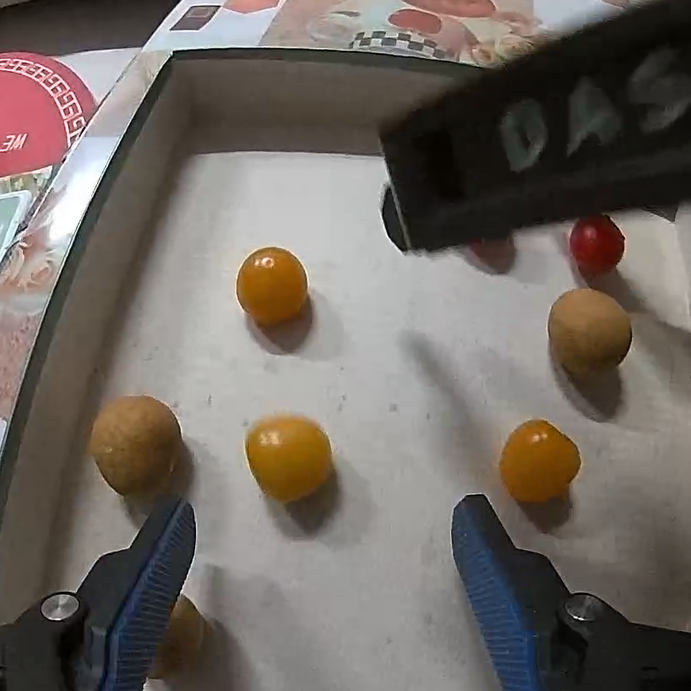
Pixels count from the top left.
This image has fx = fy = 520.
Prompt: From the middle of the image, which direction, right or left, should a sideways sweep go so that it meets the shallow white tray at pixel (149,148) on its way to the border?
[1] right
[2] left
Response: 2

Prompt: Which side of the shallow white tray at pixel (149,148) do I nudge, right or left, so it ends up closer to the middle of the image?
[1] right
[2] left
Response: 2

